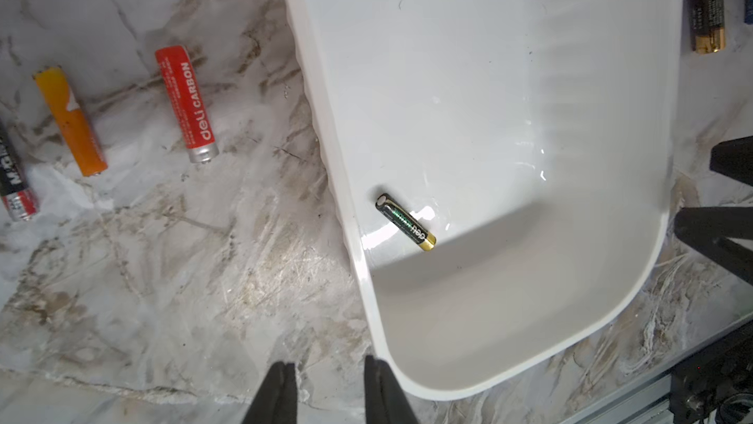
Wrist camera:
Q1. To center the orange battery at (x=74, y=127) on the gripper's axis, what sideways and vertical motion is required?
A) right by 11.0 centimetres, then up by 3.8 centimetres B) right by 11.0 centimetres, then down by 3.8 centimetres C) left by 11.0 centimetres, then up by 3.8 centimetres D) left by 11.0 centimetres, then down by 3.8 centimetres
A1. C

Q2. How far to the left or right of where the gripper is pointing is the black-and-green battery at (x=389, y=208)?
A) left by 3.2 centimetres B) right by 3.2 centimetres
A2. B

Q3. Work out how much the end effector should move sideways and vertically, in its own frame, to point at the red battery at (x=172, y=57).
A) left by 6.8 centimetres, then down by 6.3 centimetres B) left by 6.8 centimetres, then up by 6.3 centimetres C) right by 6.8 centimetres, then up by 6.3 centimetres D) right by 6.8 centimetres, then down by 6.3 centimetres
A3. B

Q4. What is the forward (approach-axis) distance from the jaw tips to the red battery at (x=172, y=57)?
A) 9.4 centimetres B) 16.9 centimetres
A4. A

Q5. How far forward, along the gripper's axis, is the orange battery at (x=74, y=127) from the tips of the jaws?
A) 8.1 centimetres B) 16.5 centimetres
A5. A

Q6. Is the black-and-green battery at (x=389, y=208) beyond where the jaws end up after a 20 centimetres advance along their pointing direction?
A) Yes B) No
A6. B

